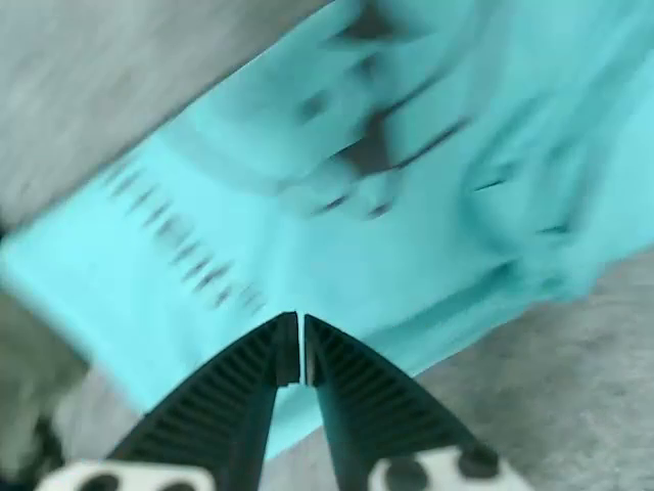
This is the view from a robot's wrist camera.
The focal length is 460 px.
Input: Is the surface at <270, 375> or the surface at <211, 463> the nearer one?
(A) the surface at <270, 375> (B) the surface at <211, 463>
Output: (B)
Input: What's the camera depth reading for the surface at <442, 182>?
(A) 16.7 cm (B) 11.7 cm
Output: (A)
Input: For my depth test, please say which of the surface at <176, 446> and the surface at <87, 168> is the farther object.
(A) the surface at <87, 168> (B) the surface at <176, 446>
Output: (A)
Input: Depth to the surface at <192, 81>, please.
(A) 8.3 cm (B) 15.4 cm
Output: (B)
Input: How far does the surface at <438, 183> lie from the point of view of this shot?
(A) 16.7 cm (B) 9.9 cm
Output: (A)
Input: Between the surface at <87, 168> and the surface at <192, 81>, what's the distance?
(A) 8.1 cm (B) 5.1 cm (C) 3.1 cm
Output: (B)
